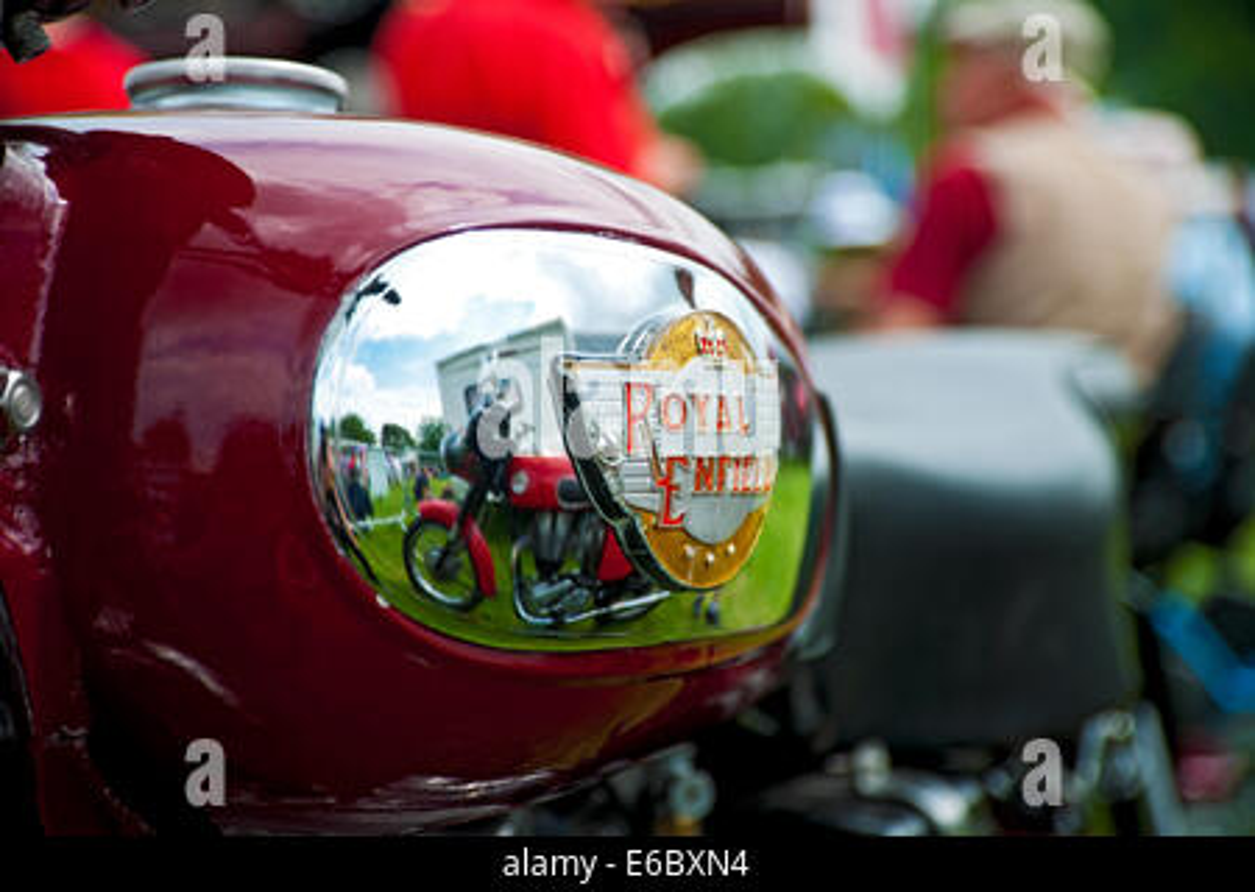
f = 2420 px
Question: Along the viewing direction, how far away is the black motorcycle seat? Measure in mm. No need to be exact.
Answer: About 1234 mm.

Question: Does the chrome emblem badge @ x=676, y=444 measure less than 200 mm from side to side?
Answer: yes

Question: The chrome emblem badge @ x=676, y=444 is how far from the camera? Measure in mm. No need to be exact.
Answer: The depth is 908 mm.

